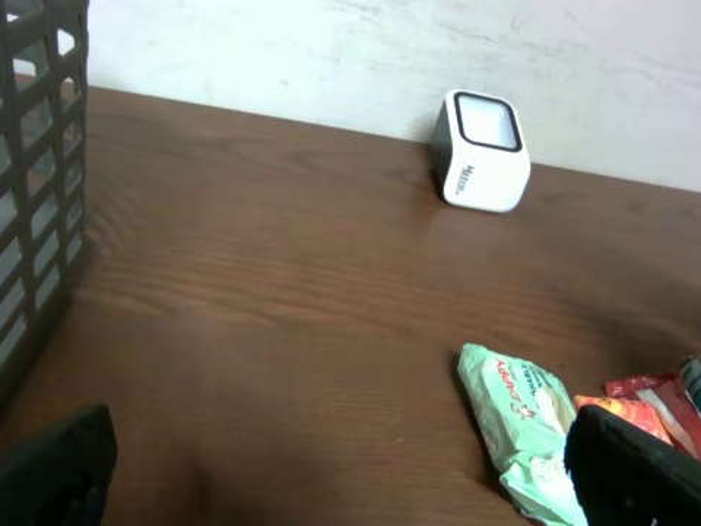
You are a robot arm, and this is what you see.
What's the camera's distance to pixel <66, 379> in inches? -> Approximately 9.8 inches.
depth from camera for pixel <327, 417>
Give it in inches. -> Looks like 10.7 inches.
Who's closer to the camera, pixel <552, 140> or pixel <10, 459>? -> Pixel <10, 459> is the nearer one.
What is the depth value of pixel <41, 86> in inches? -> It's roughly 7.2 inches from the lens.
